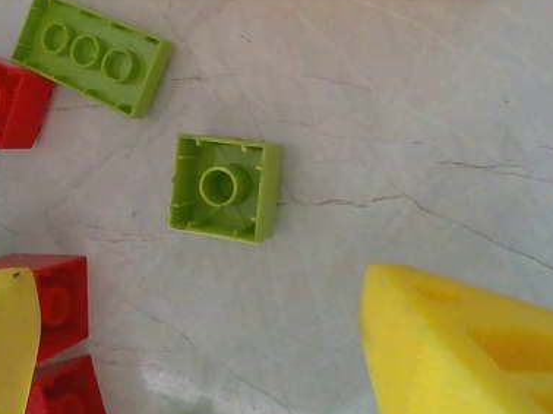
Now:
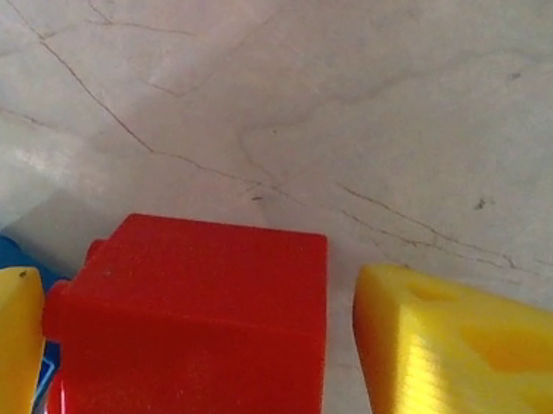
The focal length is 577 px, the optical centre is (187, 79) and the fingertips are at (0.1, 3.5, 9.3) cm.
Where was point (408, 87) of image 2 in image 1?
[94, 173]
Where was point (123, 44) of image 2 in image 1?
out of view
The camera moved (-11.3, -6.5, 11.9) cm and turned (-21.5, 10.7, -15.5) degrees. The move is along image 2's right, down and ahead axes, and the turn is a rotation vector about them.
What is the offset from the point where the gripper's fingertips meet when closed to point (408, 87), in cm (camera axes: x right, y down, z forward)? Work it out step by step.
In image 1: (94, 173)
Lens distortion: small
Without the rotation = (94, 173) rotated by (21.5, -10.7, 15.5) degrees = (-17, -91)
Disparity in x = -17 - 408 = -425 px
Pixels from centre = -17 - 187 = -204 px
Depth = (focal length · move right - pixels from centre · move ahead) / disparity = (577 · (-11.3) - (-204) · 11.9) / (-425) = (-6520.1 - (-2427.6)) / (-425) = -4092.5 / (-425) = 9.6 cm
Right of the camera = (x - centre x) · depth / focal length = (408 - 187) · 9.6 / 577 = 3.7 cm
Down from the camera = (y - centre y) · depth / focal length = (87 - 79) · 9.6 / 577 = 0.1 cm
Offset = (right, down, depth) - fingertips = (3.7, 0.1, 9.6) - (0.1, 3.5, 9.3) = (3.6, -3.4, 0.3) cm
If I closed now, would that point be between the fingertips? no
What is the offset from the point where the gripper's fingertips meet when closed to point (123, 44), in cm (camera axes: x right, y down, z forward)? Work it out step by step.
In image 1: out of view, so can't triangulate
Depth ≈ 10.8 cm
Right of the camera = (x - centre x) · depth / focal length = (123 - 187) · 10.8 / 577 = -1.2 cm
Down from the camera = (y - centre y) · depth / focal length = (44 - 79) · 10.8 / 577 = -0.7 cm
Offset = (right, down, depth) - fingertips = (-1.2, -0.7, 10.8) - (0.1, 3.5, 9.3) = (-1.3, -4.2, 1.5) cm
If I closed now, would that point be between the fingertips? no
